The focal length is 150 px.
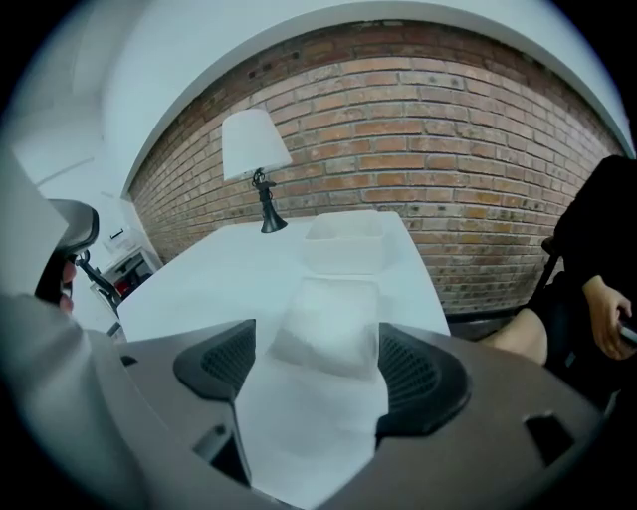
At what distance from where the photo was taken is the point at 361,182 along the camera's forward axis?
0.512m

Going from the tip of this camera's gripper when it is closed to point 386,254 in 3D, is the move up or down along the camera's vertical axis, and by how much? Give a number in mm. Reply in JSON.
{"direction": "up", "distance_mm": 46}

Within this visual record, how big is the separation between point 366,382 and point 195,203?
1167 mm

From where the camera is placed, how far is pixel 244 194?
0.670 metres

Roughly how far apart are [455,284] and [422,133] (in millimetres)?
707

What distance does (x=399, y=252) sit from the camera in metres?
0.270

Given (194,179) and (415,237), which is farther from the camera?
(194,179)

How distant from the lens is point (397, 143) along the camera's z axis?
1.330 ft

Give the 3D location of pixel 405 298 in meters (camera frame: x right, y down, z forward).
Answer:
(0.120, 0.064, 0.183)

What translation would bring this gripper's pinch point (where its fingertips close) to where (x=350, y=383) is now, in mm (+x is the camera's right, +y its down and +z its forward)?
(39, 73, 7)

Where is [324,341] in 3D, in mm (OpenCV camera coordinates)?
(8, 102, 155)

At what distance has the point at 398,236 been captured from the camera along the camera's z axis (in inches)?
12.62

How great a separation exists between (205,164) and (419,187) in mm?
1014

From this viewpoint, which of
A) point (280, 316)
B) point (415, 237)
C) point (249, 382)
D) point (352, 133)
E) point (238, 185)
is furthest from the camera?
point (238, 185)

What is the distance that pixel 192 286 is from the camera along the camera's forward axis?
11.58 inches

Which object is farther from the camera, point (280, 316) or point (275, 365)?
point (280, 316)

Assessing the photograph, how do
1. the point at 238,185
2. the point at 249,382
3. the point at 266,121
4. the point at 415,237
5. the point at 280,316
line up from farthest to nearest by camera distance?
the point at 238,185
the point at 415,237
the point at 266,121
the point at 280,316
the point at 249,382

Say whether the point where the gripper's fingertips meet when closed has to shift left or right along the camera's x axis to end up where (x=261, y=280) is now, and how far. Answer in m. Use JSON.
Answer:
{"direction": "left", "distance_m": 0.101}

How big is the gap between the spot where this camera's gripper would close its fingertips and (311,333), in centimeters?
7.6

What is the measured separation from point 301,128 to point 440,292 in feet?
3.259

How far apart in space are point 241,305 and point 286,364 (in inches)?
5.19

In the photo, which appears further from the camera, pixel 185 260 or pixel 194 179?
pixel 194 179

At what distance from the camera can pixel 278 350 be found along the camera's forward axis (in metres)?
0.155

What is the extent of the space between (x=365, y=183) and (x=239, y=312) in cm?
54.5

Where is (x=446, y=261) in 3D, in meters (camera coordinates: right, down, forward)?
(0.588, 0.047, 0.561)

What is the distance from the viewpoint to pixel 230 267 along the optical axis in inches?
13.37

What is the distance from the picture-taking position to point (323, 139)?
464 mm
